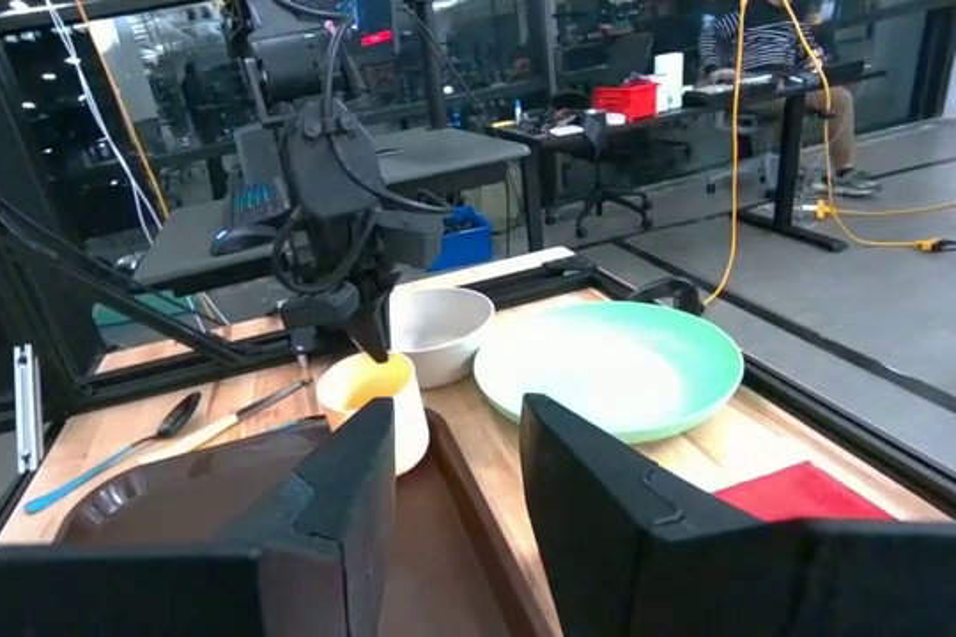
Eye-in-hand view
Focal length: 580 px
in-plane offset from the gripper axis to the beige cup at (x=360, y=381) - 2 inches to the left; 7 inches down
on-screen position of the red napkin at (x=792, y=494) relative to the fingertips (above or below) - Below
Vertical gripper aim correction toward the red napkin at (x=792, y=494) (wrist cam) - Down
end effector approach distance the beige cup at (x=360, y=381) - 15 inches
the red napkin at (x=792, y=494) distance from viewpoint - 16 inches
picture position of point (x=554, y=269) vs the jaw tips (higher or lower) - Higher
